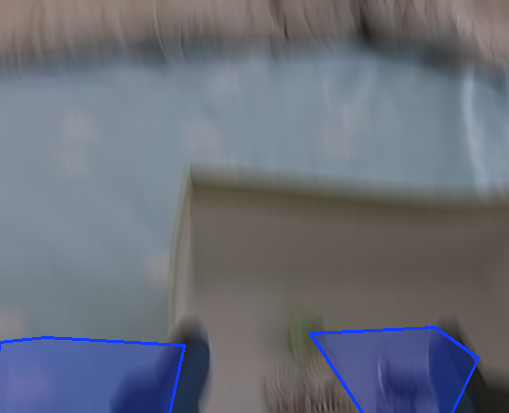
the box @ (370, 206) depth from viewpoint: 26.2 centimetres.
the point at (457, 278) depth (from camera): 34.1 centimetres.
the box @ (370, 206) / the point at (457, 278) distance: 13.7 centimetres.
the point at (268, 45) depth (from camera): 57.8 centimetres.
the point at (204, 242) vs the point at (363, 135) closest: The point at (204, 242).
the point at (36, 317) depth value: 29.3 centimetres.
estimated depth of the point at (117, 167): 40.7 centimetres.
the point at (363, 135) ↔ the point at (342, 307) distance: 22.1 centimetres.
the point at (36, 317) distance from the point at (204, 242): 13.6 centimetres.
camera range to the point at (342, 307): 32.1 centimetres.
